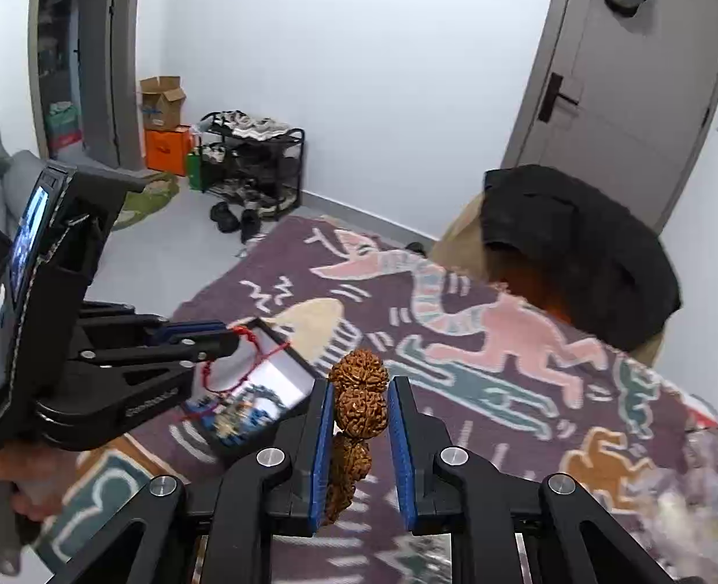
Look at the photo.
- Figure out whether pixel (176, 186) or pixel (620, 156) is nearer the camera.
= pixel (620, 156)
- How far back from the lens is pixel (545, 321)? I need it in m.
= 0.46
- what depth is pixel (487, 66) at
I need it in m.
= 1.26
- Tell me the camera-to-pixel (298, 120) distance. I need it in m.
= 1.78
